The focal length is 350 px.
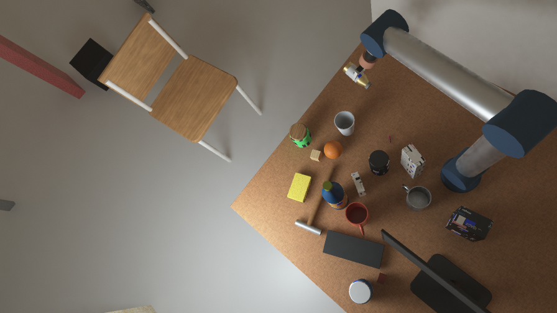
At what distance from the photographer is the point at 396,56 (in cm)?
104.0

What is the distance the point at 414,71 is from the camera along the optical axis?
98.7 cm

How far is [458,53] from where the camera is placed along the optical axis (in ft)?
4.482

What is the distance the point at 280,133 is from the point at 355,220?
105.1 centimetres

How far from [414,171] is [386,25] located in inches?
20.04

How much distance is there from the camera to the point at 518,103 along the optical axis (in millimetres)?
743

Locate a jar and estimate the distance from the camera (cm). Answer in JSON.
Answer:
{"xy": [361, 291], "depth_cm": 116.5}

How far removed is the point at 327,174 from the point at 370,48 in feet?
1.728

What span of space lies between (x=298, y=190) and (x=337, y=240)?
0.252 metres

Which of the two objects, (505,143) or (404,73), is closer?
(505,143)

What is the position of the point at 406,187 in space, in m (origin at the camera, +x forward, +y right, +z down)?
(1.287, 0.466, 0.115)

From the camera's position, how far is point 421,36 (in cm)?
143.0

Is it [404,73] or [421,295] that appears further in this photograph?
[404,73]

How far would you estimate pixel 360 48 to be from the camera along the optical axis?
1.586m

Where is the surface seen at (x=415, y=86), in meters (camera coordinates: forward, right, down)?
(1.464, 0.569, -0.293)

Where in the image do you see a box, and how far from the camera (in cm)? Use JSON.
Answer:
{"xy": [469, 224], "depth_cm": 111.5}

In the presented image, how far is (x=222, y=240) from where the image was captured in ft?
7.271

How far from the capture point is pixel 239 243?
7.148 feet

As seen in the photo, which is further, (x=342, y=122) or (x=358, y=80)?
(x=342, y=122)
